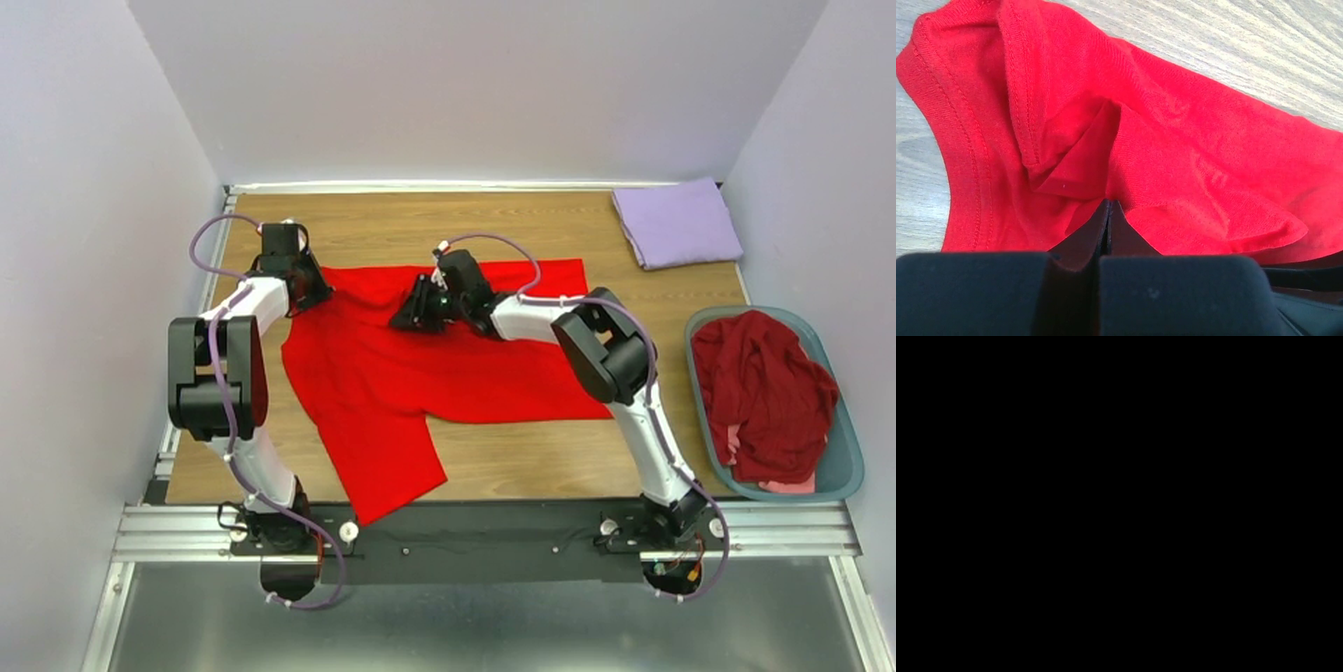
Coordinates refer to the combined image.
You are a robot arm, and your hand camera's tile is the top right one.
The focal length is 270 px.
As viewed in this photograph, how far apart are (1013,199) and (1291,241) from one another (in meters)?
0.231

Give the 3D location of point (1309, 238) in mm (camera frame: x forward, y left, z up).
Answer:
(275, -191, -69)

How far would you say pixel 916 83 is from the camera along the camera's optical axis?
0.133m

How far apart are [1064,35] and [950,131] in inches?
3.16

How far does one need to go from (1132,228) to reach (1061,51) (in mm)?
108

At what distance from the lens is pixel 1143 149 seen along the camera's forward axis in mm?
168

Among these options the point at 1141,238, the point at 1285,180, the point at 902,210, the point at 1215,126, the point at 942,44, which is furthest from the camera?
the point at 1285,180

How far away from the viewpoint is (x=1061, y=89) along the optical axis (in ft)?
0.516

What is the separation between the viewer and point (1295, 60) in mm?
220

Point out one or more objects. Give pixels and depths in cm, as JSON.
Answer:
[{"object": "red t-shirt", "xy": [1189, 161], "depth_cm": 19.5}]

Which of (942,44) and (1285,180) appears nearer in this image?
(942,44)

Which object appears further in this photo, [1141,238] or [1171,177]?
[1171,177]

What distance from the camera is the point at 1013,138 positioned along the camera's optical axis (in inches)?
6.08

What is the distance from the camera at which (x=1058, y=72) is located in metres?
0.154

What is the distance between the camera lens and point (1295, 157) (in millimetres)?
234

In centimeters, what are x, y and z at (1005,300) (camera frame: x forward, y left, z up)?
(3.0, 1.3, -1.4)

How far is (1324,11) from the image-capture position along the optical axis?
21.9 centimetres

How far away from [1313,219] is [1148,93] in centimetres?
22.0
